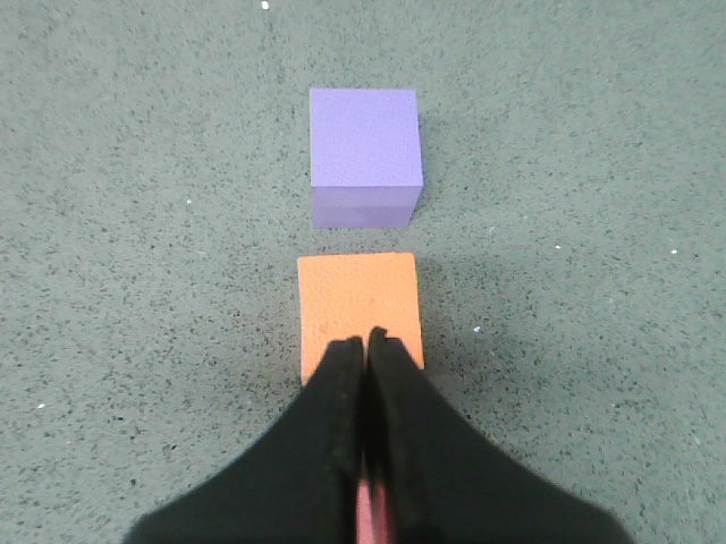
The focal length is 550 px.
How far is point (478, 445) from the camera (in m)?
0.08
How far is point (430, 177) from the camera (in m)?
0.37
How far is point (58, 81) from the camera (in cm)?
37.4
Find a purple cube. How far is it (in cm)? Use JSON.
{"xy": [364, 129], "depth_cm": 30.7}
